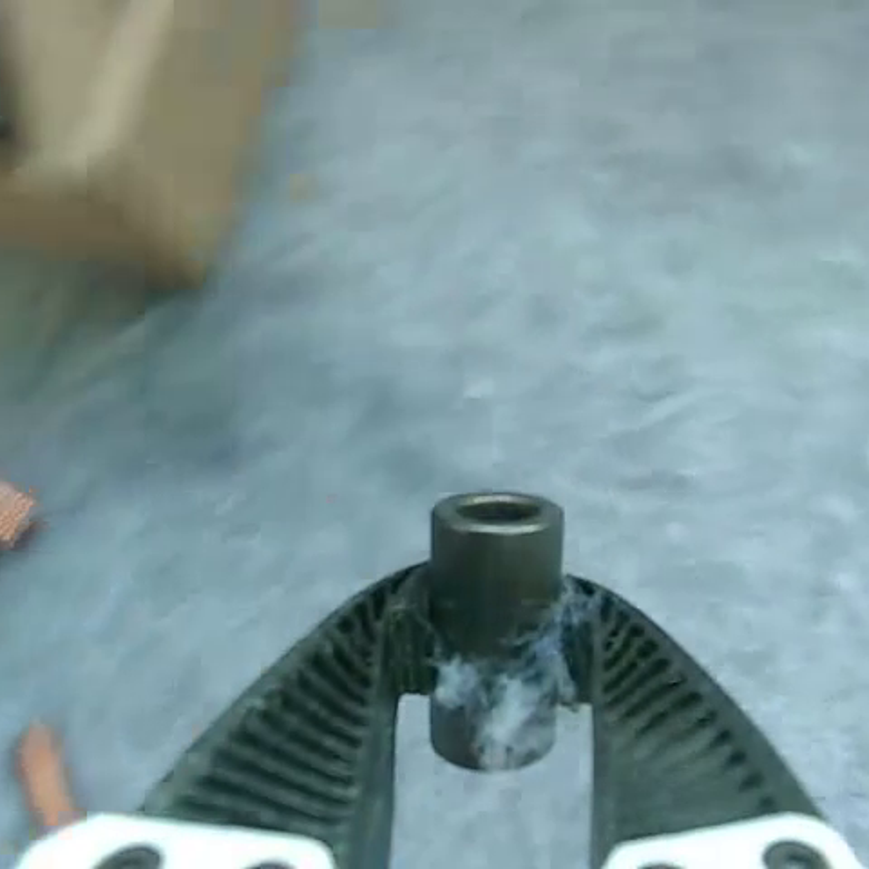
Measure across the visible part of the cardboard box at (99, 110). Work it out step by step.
Real size ≈ 6.6 cm
Edges: (1, 88), (254, 146)
Size in pixels = √((254 − 1)² + (146 − 88)²) = 260 px
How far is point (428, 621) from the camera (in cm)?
11.0
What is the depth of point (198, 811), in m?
0.08
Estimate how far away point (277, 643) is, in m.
0.18
